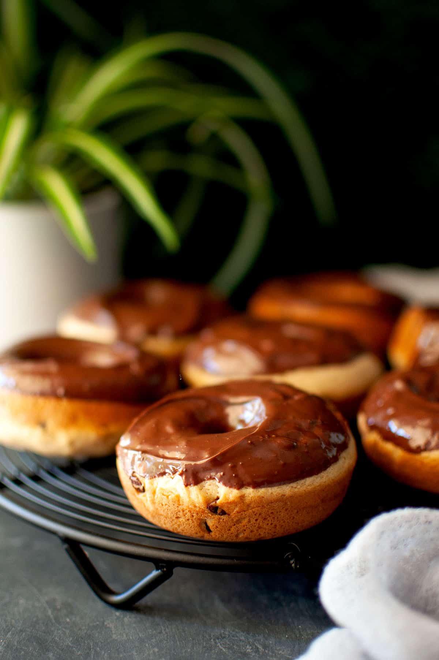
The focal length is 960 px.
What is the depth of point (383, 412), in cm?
35.0
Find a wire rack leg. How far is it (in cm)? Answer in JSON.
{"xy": [104, 587], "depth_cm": 32.0}
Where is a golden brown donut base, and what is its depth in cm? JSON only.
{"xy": [241, 503], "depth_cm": 30.6}
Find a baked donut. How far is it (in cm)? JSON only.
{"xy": [237, 461], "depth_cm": 30.9}
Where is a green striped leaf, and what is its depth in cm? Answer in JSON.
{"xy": [248, 74], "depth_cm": 49.4}
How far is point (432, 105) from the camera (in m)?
0.54
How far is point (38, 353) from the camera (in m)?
0.41
